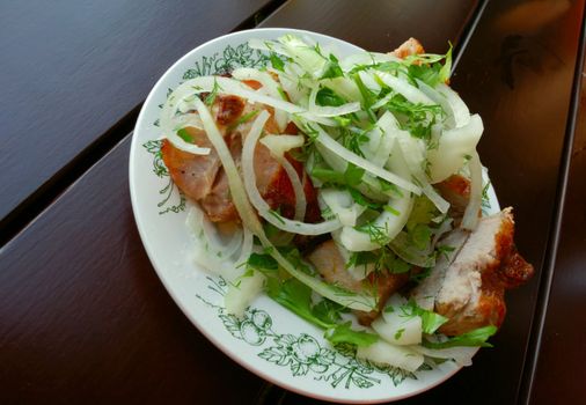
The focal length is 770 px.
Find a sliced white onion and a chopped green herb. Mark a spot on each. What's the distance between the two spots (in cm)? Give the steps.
Sliced white onion: at (259, 199), depth ≈ 38.9 cm
Chopped green herb: at (466, 339), depth ≈ 38.2 cm
Gap in the image plane ≈ 12.4 cm
Depth gap = 38.9 − 38.2 = 0.7 cm
Distance = √(gap in the image plane² + depth gap²) = √(12.4² + 0.7²) = 12.4 cm
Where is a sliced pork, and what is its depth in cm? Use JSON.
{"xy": [214, 177], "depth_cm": 39.1}
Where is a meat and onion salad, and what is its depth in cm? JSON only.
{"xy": [348, 198], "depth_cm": 39.8}
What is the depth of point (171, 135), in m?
0.383
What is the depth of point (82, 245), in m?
0.370
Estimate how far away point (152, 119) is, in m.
0.390
